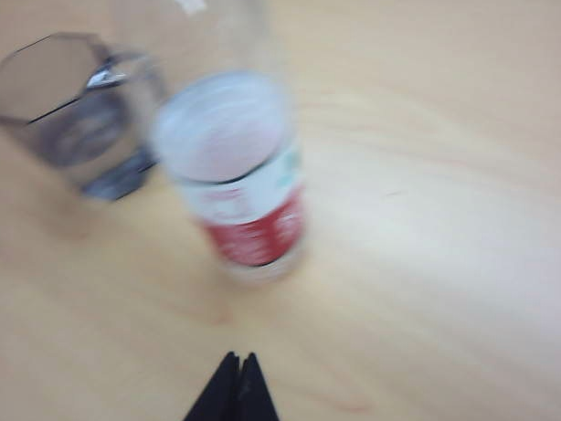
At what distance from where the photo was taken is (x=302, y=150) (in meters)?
0.34

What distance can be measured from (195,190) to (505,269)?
20.4 centimetres

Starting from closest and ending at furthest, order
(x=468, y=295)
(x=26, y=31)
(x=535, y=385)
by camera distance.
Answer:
(x=535, y=385) → (x=468, y=295) → (x=26, y=31)

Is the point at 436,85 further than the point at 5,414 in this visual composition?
Yes

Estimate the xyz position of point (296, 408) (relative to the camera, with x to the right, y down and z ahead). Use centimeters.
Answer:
(0.9, 11.6, 24.4)

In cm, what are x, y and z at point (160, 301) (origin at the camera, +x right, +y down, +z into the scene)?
(-8.3, 6.3, 29.0)

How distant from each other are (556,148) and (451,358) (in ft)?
0.57

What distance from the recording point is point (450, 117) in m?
0.33

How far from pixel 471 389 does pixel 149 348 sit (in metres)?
0.20

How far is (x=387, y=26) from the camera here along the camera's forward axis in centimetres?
38.9

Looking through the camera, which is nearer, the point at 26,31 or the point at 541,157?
the point at 541,157

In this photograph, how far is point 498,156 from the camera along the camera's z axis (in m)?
0.30

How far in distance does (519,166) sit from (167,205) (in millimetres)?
264

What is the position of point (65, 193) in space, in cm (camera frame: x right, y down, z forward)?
(-18.1, -1.5, 35.1)

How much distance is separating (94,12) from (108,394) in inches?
16.45

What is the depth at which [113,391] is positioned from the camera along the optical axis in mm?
264

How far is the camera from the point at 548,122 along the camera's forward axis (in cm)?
31.3

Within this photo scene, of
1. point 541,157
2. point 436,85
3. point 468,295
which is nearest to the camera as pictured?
point 468,295

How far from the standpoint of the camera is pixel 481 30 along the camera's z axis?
0.37 meters

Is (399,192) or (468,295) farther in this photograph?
(399,192)

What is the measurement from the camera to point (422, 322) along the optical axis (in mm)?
257

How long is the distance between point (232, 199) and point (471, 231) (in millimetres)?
179

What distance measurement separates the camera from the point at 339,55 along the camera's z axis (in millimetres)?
381
